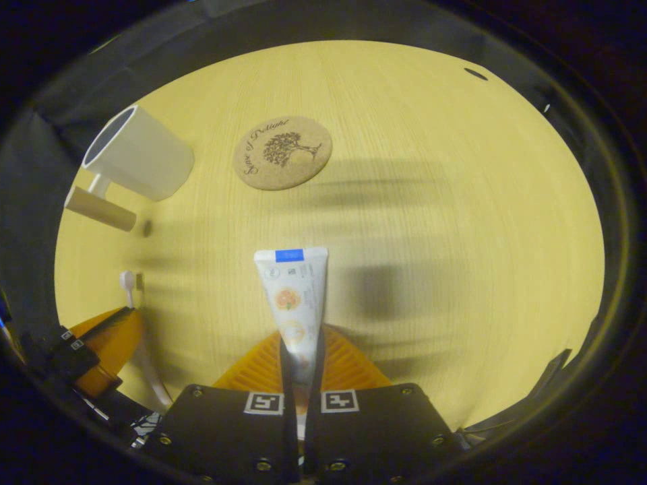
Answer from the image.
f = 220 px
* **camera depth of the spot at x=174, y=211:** 7 inches.
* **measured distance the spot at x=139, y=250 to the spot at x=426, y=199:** 11 inches.
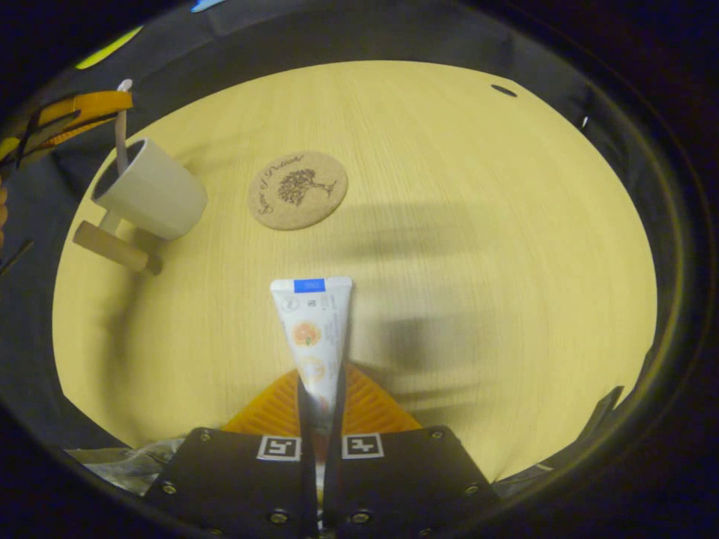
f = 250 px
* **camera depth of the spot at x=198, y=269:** 7 inches.
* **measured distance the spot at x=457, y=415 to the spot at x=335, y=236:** 7 inches.
